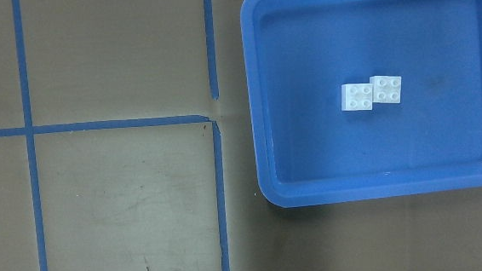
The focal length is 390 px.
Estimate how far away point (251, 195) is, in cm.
51.1
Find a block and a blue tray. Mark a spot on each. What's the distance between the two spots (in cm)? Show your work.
Block: pixel (356, 94), depth ≈ 47.7 cm
Blue tray: pixel (420, 24), depth ≈ 48.7 cm
Offset across the image ≈ 12.1 cm
Depth offset = 48.7 - 47.7 = 1.0 cm
Total distance = sqrt(offset across the image^2 + depth offset^2) = sqrt(12.1^2 + 1.0^2) = 12.1 cm
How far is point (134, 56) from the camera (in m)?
0.498
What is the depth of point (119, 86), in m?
0.502
